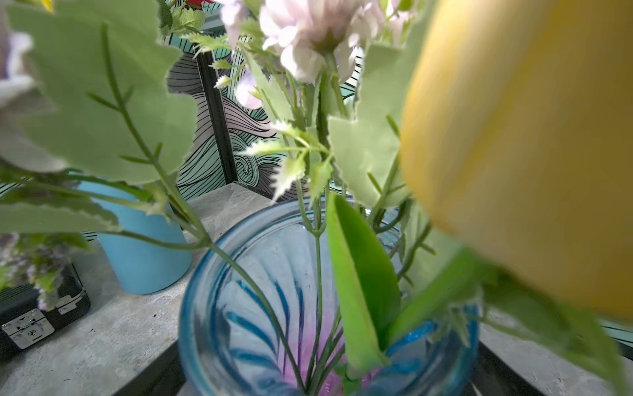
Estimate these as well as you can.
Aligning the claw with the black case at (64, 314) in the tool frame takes 34.2 cm left and 17.3 cm down.
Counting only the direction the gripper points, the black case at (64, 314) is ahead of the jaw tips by 13.1 cm.
